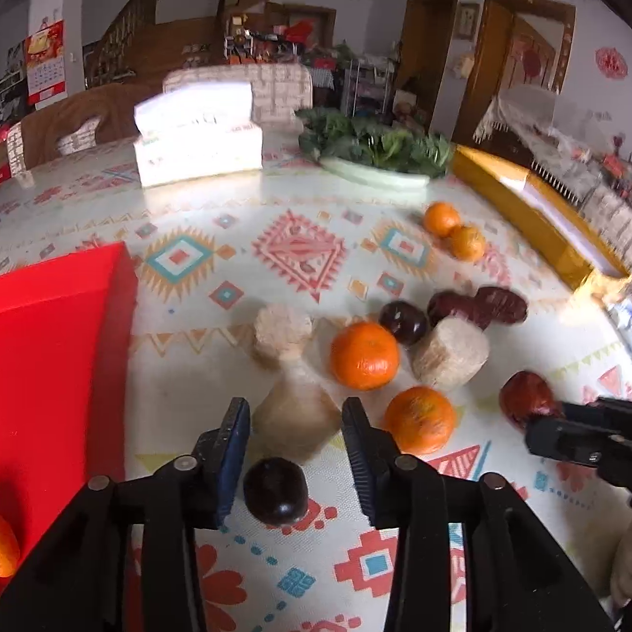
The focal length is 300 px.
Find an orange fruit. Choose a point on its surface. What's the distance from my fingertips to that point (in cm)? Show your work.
Where the fingertips would meet: pixel (295, 405), depth ≈ 13.1 cm
Orange fruit: pixel (363, 352), depth ≈ 13.3 cm
Forward = object depth − fingertip depth = 13.3 − 13.1 = 0.2 cm
Right of the fingertips ≈ 3.1 cm
Down from the fingertips ≈ -2.4 cm
Straight-line distance = √(forward² + right² + down²) = √(0.2² + 3.1² + (-2.4)²) = 3.9 cm
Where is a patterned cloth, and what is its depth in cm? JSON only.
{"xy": [215, 249], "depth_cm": 21.2}
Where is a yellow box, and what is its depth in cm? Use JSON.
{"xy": [539, 231], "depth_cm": 26.5}
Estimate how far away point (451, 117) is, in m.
2.01
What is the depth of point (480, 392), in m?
0.15
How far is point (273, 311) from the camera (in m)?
0.15
